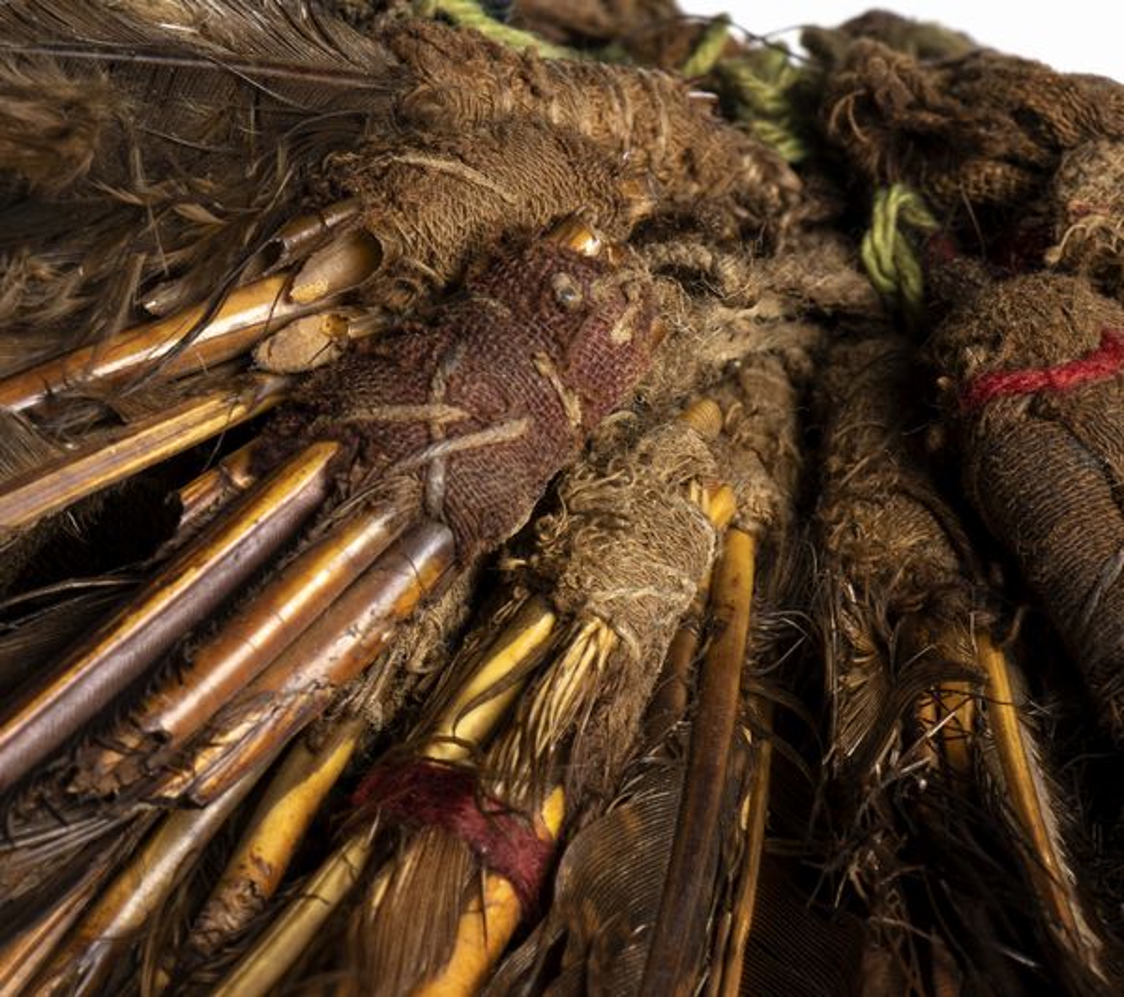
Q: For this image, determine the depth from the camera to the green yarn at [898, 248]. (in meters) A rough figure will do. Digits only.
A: 0.25
